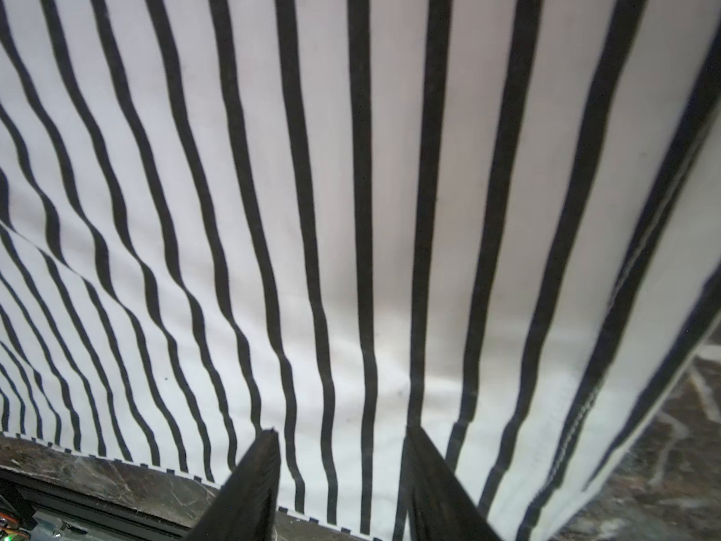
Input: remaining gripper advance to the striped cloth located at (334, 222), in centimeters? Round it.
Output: 3
